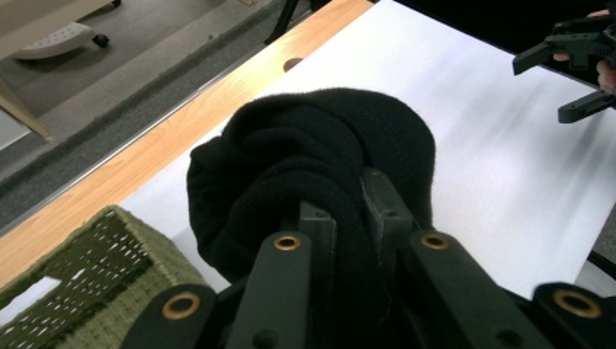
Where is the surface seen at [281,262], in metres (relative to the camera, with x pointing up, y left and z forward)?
(-0.018, 0.006, 0.066)

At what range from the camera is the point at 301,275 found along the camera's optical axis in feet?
0.204

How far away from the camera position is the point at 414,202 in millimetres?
143

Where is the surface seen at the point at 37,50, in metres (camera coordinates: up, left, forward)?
(0.542, 1.180, 1.362)

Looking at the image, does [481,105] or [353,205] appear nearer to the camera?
[353,205]

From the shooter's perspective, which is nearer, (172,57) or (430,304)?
(430,304)

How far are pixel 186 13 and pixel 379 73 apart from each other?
4.839ft

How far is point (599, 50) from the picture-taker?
34.2 centimetres

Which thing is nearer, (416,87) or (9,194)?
(416,87)

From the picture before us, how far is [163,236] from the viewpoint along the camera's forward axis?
0.387 metres

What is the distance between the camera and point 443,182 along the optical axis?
0.435 meters

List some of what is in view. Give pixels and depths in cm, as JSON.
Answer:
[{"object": "fleece", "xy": [320, 162], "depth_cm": 9.7}]

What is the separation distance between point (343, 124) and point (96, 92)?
1609 mm

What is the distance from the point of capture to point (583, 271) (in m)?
0.450

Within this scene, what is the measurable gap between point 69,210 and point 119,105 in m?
1.048

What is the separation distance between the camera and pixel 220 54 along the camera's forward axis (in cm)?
146.5

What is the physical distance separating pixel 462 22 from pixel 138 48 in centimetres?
143.9

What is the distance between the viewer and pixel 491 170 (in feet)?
1.442
